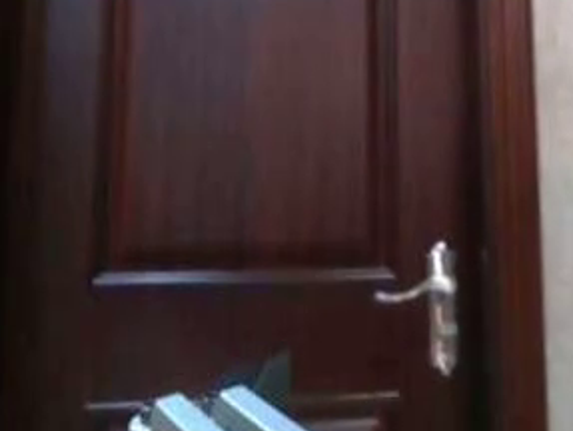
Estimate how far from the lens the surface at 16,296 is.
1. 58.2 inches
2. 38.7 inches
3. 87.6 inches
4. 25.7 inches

2

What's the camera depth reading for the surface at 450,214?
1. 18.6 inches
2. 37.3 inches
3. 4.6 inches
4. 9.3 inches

2

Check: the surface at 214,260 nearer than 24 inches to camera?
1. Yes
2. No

2

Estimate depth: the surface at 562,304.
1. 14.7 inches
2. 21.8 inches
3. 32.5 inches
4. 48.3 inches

3

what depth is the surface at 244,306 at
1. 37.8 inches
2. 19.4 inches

1

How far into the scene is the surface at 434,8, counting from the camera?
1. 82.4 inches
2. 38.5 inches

2

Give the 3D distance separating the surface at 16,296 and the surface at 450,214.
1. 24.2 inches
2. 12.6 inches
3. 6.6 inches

1

